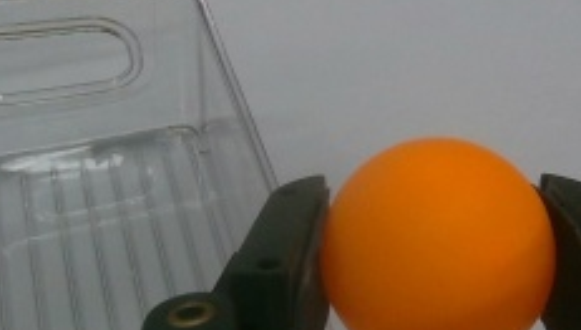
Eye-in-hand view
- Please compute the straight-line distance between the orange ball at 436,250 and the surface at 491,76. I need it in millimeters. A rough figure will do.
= 232
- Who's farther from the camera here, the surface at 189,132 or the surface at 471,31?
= surface at 471,31
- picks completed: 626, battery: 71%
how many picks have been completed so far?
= 626 picks have been completed.
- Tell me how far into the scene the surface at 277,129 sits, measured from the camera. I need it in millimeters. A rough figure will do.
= 245
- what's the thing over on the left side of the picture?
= it's a clear plastic bin with a ridged bottom.
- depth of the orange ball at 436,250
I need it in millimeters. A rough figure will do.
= 72
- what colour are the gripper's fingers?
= black or very dark grey
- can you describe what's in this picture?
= a dark gripper is holding an orange ball next to a clear plastic bin on a plain pale grey surface.
